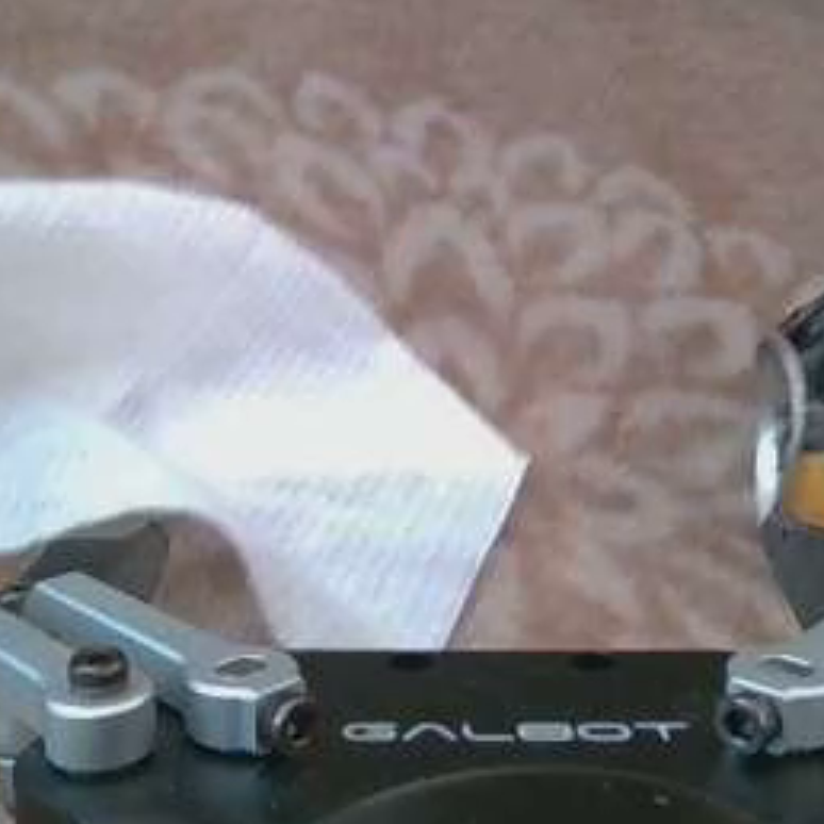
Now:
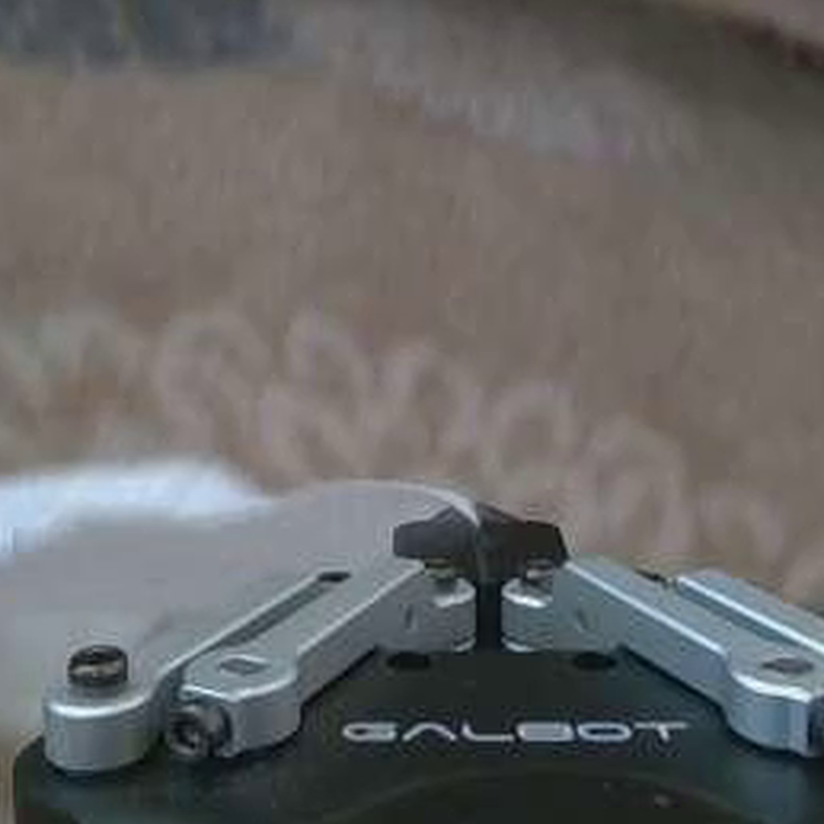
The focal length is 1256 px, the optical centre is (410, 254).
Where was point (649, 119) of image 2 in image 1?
out of view
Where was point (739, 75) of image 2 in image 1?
out of view
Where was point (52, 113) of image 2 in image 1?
out of view
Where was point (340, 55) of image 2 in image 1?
out of view
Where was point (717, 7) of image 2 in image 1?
out of view
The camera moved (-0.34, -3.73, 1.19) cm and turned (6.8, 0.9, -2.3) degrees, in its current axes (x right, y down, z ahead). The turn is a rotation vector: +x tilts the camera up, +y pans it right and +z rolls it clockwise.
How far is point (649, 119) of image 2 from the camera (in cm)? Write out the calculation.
In image 1: out of view, so can't triangulate
Estimated depth: about 89.4 cm
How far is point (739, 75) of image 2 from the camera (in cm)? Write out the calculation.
In image 1: out of view, so can't triangulate
Estimated depth: about 111.7 cm
